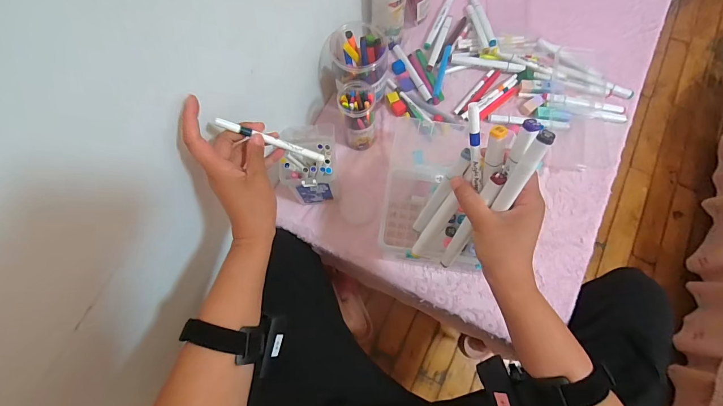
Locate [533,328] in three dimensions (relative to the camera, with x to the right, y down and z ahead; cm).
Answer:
(15.7, 11.5, 30.9)

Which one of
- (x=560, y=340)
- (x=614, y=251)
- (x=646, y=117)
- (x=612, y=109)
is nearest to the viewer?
(x=560, y=340)

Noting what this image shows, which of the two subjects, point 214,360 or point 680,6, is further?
point 680,6

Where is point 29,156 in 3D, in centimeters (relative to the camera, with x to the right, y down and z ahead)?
(-41.8, -5.9, 42.6)

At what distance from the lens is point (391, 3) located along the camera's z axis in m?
0.608

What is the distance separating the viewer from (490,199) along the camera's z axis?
0.332 meters

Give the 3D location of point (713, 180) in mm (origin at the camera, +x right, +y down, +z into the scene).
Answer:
(1118, -71, 1076)

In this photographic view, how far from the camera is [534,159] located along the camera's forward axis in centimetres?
27.6

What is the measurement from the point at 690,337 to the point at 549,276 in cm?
67.4

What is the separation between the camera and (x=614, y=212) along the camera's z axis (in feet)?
3.561

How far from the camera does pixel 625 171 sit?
3.717ft

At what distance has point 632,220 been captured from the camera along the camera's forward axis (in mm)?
1089

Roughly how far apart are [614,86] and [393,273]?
0.565m

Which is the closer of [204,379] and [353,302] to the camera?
[204,379]

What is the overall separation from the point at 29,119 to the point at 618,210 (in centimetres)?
141.2

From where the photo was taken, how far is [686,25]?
1372 mm

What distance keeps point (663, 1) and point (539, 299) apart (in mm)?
833

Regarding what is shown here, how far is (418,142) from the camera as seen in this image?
64.9cm

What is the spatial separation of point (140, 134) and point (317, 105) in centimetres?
30.2

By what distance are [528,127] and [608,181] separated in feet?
1.437

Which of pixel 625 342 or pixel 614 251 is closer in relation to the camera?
pixel 625 342

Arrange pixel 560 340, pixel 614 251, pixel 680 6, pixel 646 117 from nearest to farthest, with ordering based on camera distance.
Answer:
pixel 560 340 → pixel 614 251 → pixel 646 117 → pixel 680 6

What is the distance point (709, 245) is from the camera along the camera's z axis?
94.9 centimetres
